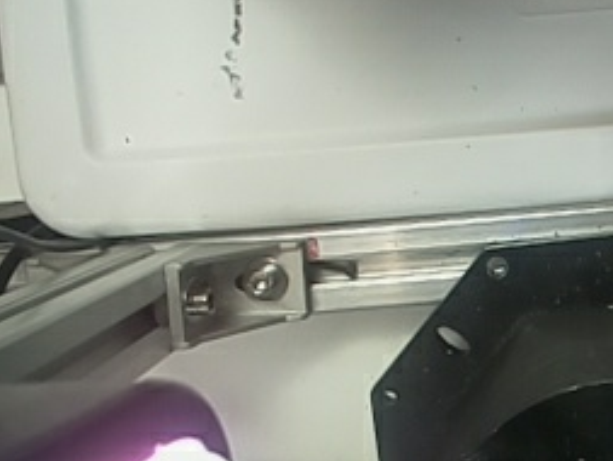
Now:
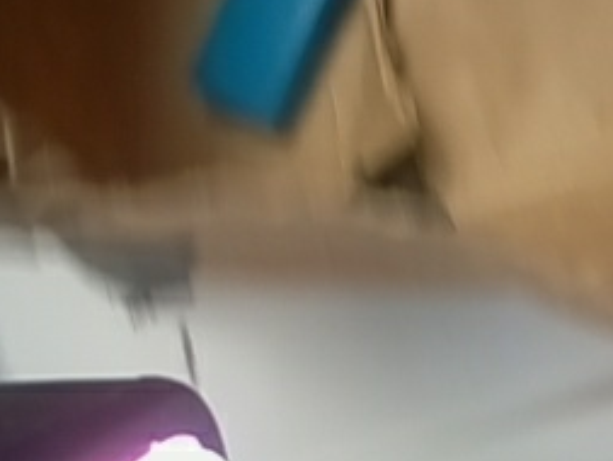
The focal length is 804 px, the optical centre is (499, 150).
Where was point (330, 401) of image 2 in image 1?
[348, 83]
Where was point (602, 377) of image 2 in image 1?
[585, 109]
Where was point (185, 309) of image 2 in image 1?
out of view
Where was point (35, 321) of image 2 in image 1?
out of view
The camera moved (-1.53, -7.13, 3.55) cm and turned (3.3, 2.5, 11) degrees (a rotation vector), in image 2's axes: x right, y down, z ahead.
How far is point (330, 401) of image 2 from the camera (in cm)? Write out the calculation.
Same point in image 1: (348, 83)
Lens distortion: small
With the camera's turn undone = (348, 83) rotated by (-3.3, -2.5, -11) degrees = (306, 162)
Shift in y = 162 - 401 = -239 px
Pixels from centre = 162 - 150 = 12 px
Depth = (focal length * move down - pixels from centre * move ahead) / shift = (804 * (-7.13) - 12 * 3.55) / (-239) = (-5732.52 - 42.6) / (-239) = -5775.12 / (-239) = 24.2 cm
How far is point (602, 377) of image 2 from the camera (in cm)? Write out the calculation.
Same point in image 1: (585, 109)
Lens distortion: small
With the camera's turn undone = (585, 109) rotated by (-3.3, -2.5, -11) degrees = (545, 143)
Shift in y = 143 - 377 = -234 px
Pixels from centre = 143 - 150 = -7 px
Depth = (focal length * move down - pixels from centre * move ahead) / shift = (804 * (-7.13) - (-7) * 3.55) / (-234) = (-5732.52 - (-24.85)) / (-234) = -5707.67 / (-234) = 24.4 cm
